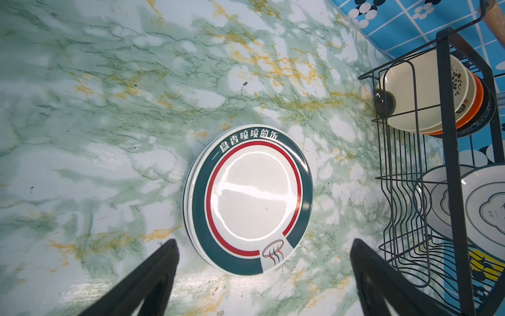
For the fingertips to be even with the rack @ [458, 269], the arm must advance 89 millimetres.
The gripper is lined up with the rack once it moves 283 millimetres to the right and 172 millimetres down.
